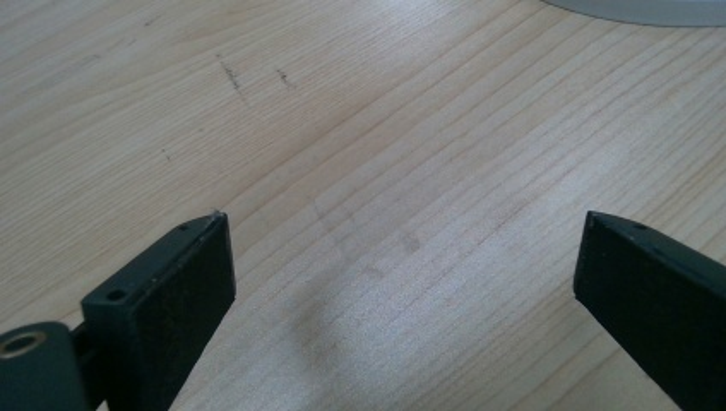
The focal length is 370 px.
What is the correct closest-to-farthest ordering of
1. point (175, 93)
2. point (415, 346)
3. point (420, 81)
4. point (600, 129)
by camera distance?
point (415, 346), point (600, 129), point (420, 81), point (175, 93)

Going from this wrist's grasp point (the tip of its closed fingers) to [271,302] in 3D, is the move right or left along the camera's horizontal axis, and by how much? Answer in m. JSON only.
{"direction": "left", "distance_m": 0.042}

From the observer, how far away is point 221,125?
6.67 inches

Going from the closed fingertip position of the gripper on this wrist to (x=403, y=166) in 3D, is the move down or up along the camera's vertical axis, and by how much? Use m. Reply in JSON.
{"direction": "up", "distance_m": 0.023}

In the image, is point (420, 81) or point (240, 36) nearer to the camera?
point (420, 81)

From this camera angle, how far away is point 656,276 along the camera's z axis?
0.065 meters

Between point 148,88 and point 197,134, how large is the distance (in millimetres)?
47

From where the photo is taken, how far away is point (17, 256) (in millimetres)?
158

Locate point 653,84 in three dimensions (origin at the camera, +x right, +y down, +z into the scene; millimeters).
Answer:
(112, -47, 143)

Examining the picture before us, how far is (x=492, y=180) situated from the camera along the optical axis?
13.8cm

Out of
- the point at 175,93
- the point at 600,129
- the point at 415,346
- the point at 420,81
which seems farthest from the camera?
the point at 175,93

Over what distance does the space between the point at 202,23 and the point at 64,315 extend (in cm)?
15.7

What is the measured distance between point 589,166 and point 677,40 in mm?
71

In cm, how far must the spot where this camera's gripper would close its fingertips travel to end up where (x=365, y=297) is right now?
2.9

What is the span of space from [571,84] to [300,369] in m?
0.149

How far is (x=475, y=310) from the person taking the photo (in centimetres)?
12.0

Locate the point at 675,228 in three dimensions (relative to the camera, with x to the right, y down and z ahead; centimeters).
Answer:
(10.2, 0.7, 12.0)

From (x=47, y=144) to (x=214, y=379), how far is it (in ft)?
0.492

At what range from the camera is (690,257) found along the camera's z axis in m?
0.065

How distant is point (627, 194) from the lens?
0.418 feet

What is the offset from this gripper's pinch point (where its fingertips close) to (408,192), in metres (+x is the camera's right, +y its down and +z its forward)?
(0.008, -0.012, 0.028)

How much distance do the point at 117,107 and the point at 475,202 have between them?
17.9 centimetres

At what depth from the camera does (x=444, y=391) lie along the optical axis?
11.2 centimetres

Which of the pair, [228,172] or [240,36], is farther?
[240,36]

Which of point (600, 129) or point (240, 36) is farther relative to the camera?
point (240, 36)

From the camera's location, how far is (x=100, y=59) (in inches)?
7.99

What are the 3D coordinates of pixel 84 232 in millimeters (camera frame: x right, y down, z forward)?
(-119, 11, 158)
